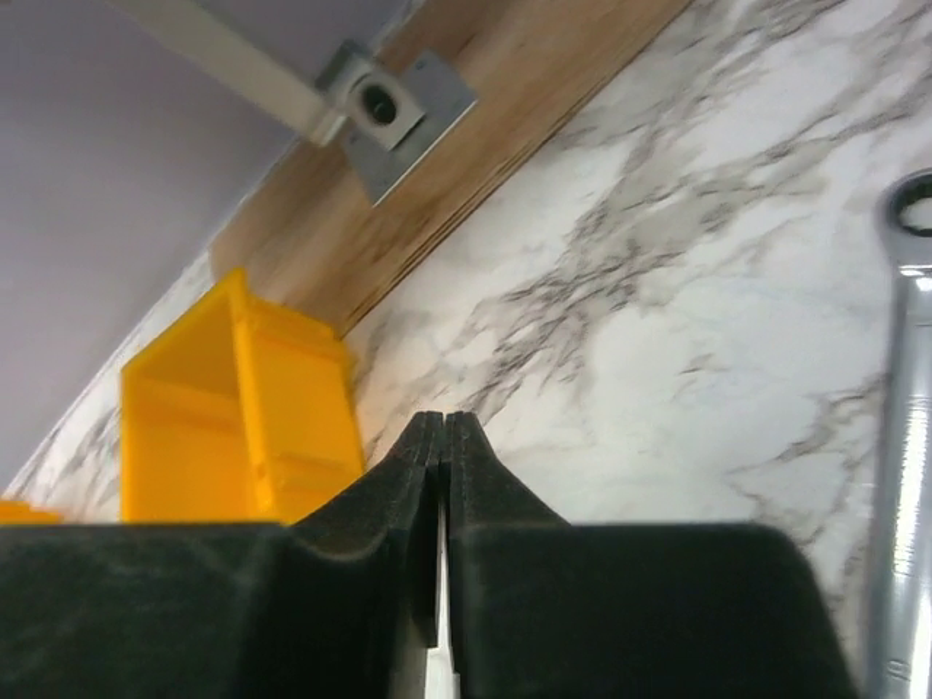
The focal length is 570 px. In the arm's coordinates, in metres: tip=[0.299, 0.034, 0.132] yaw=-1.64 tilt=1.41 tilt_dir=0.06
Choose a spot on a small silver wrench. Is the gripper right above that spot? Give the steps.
Small silver wrench: pixel (897, 634)
Spot straight below the gripper: (633, 510)
Offset right in the image ≈ 0.075 m
Offset up in the image ≈ -0.048 m
Image right, in the arm's axes = (cos(yaw), sin(yaw)) = (cos(-1.64), sin(-1.64)) = (-0.069, -0.998)
Image up, in the arm's axes = (-sin(yaw), cos(yaw)) = (0.998, -0.069)
Move = offset right × image right + offset up × image up = 0.075 × (-0.069, -0.998) + (-0.048) × (0.998, -0.069) = (-0.053, -0.072) m
New position = tip + move = (0.299, 0.034) + (-0.053, -0.072) = (0.246, -0.038) m
Length of the move = √((-0.053)² + (-0.072)²) = 0.089 m
Lined up (within 0.02 m)? 0.089 ≥ 0.02, so no
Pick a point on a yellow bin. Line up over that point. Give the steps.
Yellow bin: pixel (264, 370)
Spot straight below the gripper: (633, 510)
Offset right in the image ≈ -0.149 m
Offset up in the image ≈ 0.077 m
Image right, in the arm's axes = (cos(yaw), sin(yaw)) = (cos(-1.64), sin(-1.64)) = (-0.069, -0.998)
Image up, in the arm's axes = (-sin(yaw), cos(yaw)) = (0.998, -0.069)
Move = offset right × image right + offset up × image up = -0.149 × (-0.069, -0.998) + 0.077 × (0.998, -0.069) = (0.087, 0.143) m
New position = tip + move = (0.299, 0.034) + (0.087, 0.143) = (0.386, 0.177) m
Length of the move = √(0.087² + 0.143²) = 0.167 m
Lined up before the move (within 0.02 m)? 0.167 ≥ 0.02, so no
